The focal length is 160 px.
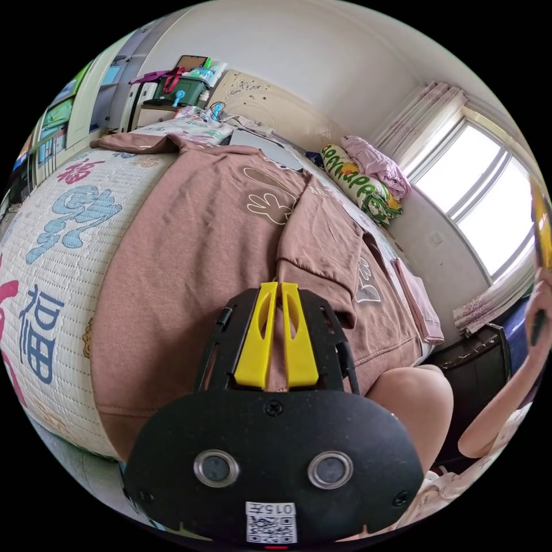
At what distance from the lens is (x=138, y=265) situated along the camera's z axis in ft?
0.56

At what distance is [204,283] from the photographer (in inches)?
8.30

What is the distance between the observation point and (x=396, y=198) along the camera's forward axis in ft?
5.42

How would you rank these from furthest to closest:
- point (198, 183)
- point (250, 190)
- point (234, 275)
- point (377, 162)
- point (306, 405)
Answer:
point (377, 162), point (250, 190), point (198, 183), point (234, 275), point (306, 405)

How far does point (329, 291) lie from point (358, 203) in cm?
179.0

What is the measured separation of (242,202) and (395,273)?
0.95 metres

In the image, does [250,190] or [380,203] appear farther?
[380,203]

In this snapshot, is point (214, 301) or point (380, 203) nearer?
point (214, 301)

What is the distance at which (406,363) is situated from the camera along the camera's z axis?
13.88 inches

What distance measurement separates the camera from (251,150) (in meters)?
0.60

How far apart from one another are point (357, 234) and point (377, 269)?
0.17 m

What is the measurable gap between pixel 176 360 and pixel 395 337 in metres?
0.50

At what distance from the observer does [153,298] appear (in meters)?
0.16

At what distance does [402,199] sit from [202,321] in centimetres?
271.7

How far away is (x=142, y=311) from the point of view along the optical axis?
0.487 feet

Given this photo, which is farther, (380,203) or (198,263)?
(380,203)

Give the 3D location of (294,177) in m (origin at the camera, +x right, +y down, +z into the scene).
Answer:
(0.086, -0.521, 0.716)

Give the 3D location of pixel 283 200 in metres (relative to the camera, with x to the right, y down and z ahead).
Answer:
(0.017, -0.252, 0.471)

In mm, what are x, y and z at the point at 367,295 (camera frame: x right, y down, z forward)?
(252, 40, 415)

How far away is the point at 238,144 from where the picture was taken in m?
0.74

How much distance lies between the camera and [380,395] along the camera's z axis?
0.22 metres

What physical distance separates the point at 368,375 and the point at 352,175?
83.96 inches

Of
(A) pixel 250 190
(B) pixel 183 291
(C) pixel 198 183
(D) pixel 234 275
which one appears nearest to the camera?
(B) pixel 183 291
